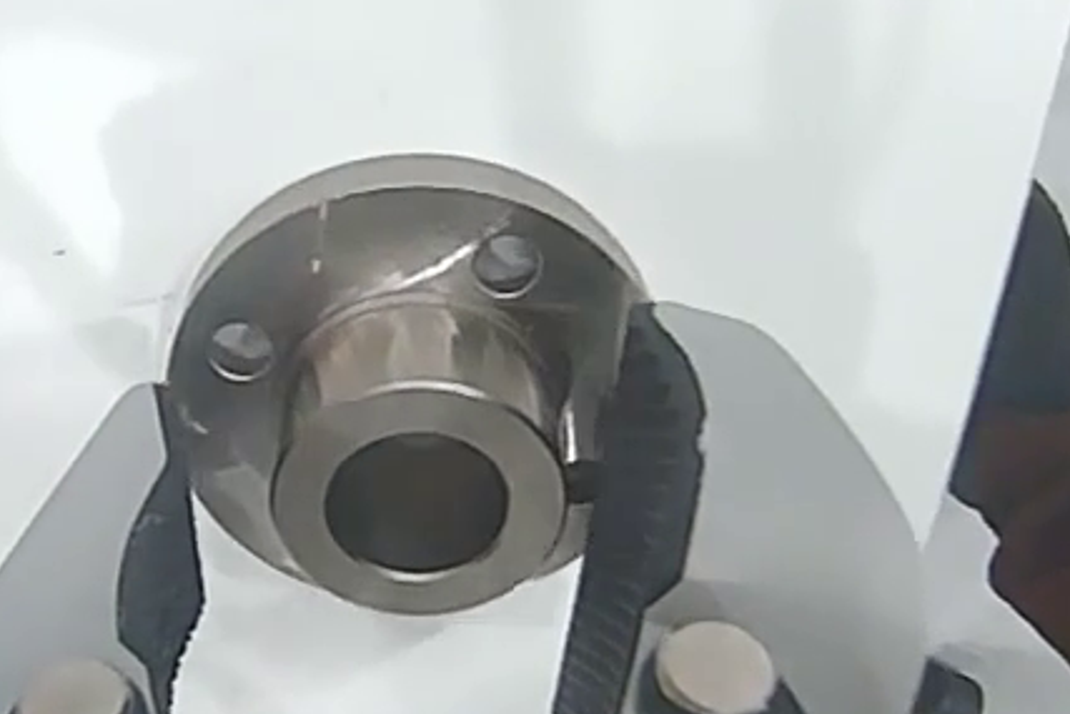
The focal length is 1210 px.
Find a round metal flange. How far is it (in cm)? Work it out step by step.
Position in the image: (392, 364)
Edge pixels: (341, 594), (445, 158)
Size in pixels = √((445 − 341)² + (594 − 158)²) = 448 px
Actual size ≈ 4.6 cm
Depth = focal length × actual size / size in pixels = 1210 × 4.6 / 448 = 12.4 cm
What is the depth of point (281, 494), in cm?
12.2
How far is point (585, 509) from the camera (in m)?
0.124
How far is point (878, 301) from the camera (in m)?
0.132
